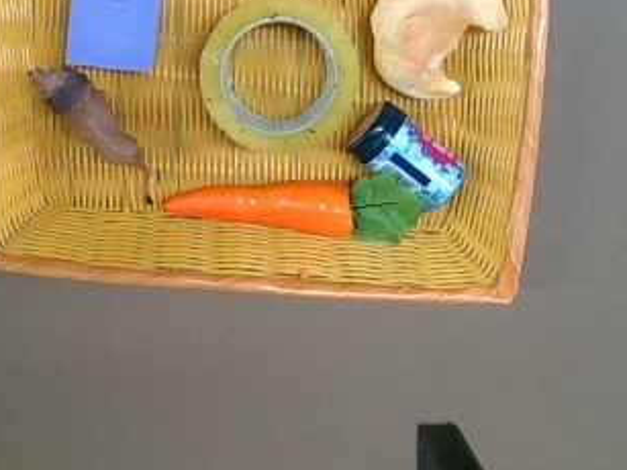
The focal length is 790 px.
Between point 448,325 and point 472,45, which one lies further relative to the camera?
point 448,325

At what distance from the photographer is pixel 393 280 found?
587 millimetres

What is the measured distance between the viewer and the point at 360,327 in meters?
0.648

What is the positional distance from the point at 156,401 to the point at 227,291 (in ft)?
0.362

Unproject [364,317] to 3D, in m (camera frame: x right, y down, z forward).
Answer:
(0.039, 0.064, 0.646)

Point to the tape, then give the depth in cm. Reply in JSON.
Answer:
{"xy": [280, 72], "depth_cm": 58.8}

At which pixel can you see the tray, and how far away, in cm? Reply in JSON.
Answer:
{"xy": [246, 268], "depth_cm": 57.6}

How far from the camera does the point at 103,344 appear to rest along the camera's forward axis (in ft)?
2.083

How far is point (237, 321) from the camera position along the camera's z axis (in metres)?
0.639

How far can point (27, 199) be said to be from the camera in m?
0.578

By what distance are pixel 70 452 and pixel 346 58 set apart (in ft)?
1.280

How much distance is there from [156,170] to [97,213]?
56 millimetres

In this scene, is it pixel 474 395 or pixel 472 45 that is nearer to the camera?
pixel 472 45

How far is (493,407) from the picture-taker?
675 millimetres

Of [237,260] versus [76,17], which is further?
[237,260]

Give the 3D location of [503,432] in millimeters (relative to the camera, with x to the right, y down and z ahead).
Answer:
(153, 159, 681)

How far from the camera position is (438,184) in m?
0.576

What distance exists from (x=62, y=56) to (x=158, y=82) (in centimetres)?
7.4

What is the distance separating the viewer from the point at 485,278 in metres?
0.592
